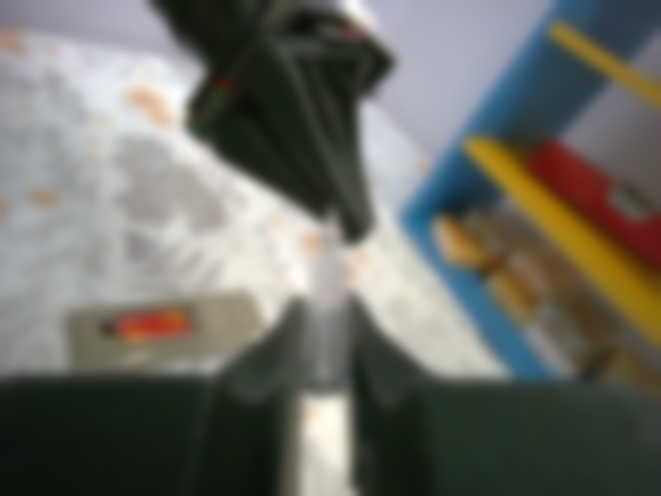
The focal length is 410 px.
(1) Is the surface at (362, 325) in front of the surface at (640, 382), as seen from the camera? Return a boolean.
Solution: True
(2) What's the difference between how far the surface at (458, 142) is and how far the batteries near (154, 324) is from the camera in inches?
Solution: 7.7 in
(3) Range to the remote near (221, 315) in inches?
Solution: 11.9 in
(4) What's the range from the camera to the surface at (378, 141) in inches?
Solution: 27.9 in
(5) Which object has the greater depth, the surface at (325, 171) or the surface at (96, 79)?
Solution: The surface at (96, 79)
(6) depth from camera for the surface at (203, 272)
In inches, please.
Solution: 13.7 in
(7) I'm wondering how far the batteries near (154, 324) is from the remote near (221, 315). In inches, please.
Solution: 1.8 in
